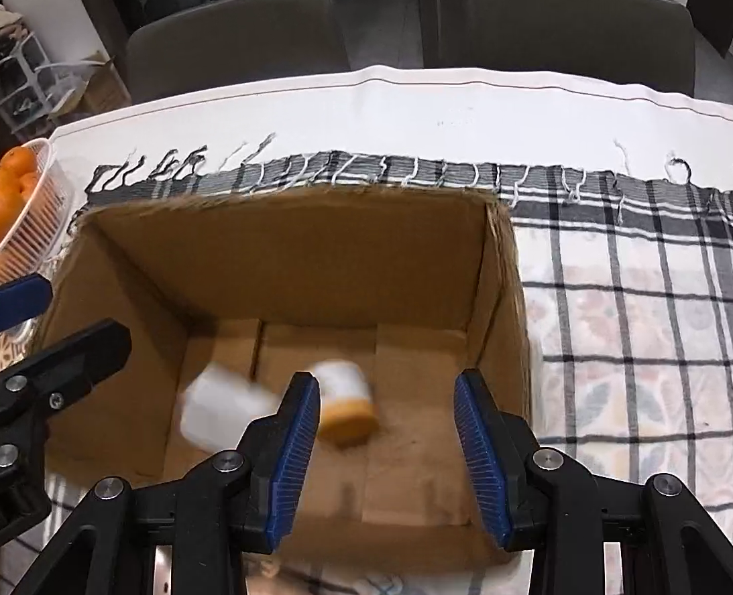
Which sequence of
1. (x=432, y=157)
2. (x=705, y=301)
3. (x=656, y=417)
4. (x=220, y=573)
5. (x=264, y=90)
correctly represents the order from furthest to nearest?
(x=264, y=90)
(x=432, y=157)
(x=705, y=301)
(x=656, y=417)
(x=220, y=573)

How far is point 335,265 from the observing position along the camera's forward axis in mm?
227

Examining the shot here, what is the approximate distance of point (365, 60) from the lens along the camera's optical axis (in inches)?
68.48

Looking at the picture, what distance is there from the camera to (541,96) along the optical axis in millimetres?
415

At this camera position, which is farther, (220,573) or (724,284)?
(724,284)

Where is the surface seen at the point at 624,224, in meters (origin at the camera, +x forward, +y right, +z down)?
(0.318, 0.233, -0.064)

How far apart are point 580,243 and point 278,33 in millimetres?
460

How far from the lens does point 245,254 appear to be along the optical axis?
22.8 centimetres

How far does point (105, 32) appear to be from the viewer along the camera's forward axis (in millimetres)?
1156

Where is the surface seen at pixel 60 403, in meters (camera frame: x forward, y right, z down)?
(0.092, -0.088, 0.031)

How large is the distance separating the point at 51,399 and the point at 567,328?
1.013 feet

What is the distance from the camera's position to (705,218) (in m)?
0.306

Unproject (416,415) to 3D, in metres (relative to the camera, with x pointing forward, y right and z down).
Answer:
(0.265, 0.033, 0.078)

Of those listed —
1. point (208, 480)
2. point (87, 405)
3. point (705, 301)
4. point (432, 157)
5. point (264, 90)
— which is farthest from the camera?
point (264, 90)

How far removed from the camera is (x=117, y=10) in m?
1.133

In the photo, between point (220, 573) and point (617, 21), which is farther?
point (617, 21)

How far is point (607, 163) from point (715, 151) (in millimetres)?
184

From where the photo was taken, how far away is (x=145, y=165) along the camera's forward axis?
0.458m

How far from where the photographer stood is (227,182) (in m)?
0.412

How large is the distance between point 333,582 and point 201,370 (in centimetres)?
18.4

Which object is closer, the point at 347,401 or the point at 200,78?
the point at 347,401

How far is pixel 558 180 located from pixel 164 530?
0.393 meters
